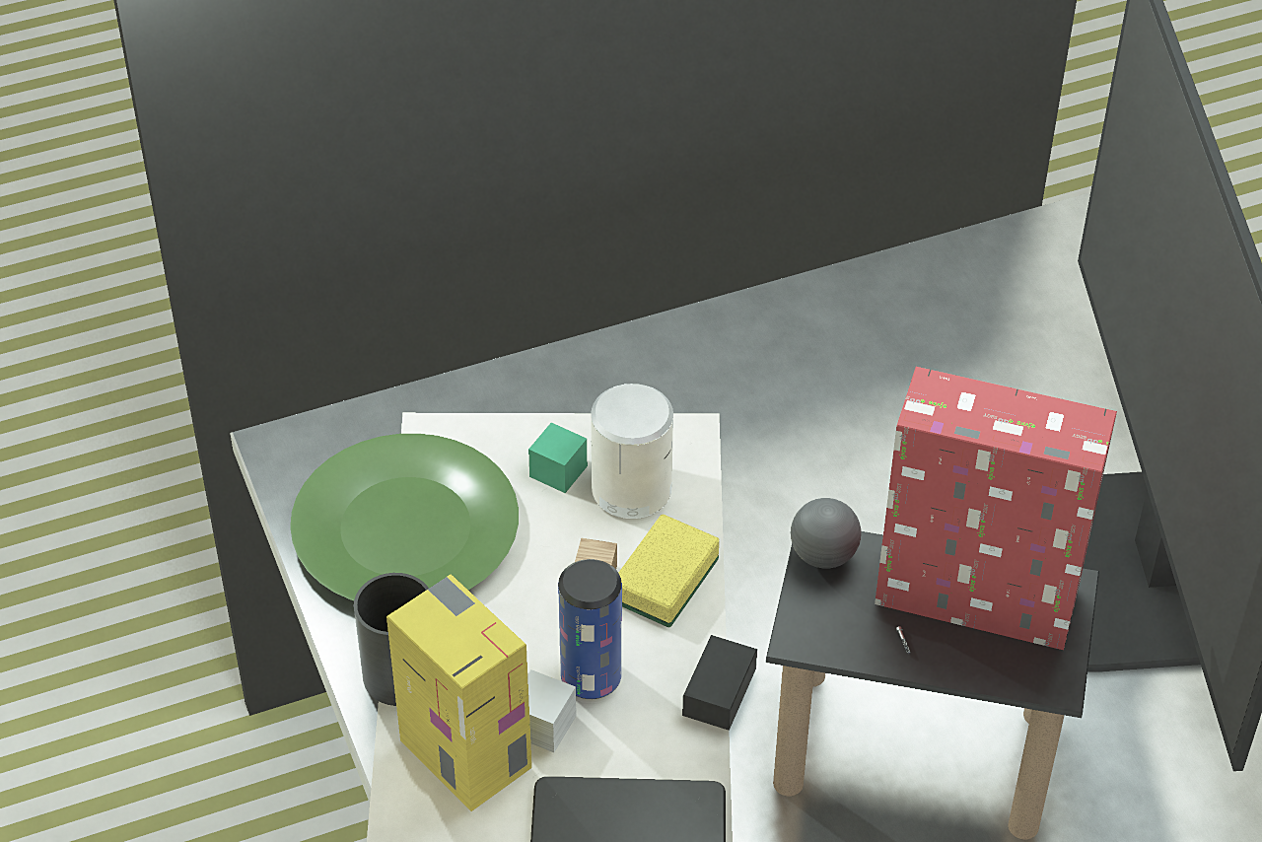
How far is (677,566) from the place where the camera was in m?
2.217

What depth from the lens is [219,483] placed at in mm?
2650

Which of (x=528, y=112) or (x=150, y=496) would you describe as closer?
(x=528, y=112)

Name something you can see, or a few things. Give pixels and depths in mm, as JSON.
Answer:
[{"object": "can", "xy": [631, 451], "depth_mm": 2218}]

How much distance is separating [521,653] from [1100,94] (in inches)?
79.74

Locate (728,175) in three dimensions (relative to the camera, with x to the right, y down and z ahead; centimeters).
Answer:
(10.2, -25.8, 261.1)

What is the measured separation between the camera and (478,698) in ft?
6.482

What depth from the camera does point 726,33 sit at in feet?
8.098

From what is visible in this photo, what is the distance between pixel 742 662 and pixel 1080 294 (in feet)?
1.961

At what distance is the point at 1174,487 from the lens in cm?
208.9

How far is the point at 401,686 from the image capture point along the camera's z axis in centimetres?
205.2

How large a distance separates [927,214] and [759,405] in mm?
488

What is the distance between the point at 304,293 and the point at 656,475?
18.26 inches

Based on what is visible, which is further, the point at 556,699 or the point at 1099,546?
the point at 1099,546

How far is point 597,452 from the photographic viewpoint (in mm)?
2244

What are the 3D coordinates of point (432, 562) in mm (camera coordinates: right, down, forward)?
(-179, 128, 2251)

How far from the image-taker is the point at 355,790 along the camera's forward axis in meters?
2.882

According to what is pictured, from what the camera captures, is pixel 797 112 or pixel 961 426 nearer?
pixel 961 426
